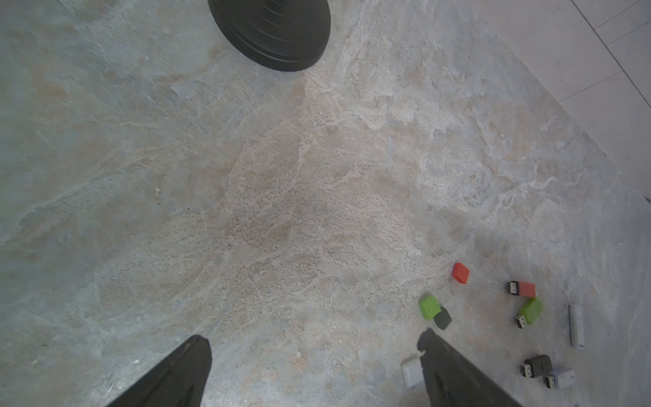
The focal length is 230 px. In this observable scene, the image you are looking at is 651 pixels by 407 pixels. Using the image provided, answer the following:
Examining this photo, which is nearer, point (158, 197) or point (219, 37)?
point (158, 197)

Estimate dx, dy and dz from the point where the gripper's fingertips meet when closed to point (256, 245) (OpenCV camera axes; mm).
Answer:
(-47, -27, 81)

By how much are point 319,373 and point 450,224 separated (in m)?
0.204

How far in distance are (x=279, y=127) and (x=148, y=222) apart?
0.395 ft

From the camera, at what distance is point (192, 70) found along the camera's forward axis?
178 mm

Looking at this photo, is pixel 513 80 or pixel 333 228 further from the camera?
pixel 513 80

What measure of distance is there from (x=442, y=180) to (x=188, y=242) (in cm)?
27.0

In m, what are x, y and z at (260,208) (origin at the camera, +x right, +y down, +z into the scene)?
(-0.044, -0.003, 0.182)

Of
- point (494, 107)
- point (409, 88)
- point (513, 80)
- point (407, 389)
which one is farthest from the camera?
point (513, 80)

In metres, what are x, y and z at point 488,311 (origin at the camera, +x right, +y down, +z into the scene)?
(0.202, 0.108, 0.266)

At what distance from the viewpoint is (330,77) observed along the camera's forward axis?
22.8cm

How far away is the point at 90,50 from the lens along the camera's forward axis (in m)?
0.154

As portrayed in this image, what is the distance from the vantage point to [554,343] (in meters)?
0.307

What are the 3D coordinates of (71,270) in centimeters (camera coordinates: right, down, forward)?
(-14.5, 3.1, 13.4)

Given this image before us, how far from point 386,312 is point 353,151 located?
0.484 feet

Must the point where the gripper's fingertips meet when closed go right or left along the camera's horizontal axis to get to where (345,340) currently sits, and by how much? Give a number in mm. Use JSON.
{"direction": "right", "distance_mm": 24}

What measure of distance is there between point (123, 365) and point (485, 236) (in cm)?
36.4

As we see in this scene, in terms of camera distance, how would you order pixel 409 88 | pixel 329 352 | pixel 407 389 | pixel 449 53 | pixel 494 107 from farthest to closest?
pixel 494 107, pixel 449 53, pixel 409 88, pixel 407 389, pixel 329 352

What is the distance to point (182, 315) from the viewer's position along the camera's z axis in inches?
5.94

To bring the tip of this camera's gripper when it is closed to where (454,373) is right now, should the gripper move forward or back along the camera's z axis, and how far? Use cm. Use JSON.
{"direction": "back", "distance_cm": 2.6}

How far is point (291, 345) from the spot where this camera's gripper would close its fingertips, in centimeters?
9.4

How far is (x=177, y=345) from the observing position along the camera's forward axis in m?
0.148

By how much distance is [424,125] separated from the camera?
0.888ft

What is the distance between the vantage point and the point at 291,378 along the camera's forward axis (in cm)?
17.2

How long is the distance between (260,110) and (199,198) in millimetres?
86

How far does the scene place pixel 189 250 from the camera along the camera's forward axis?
6.23 inches
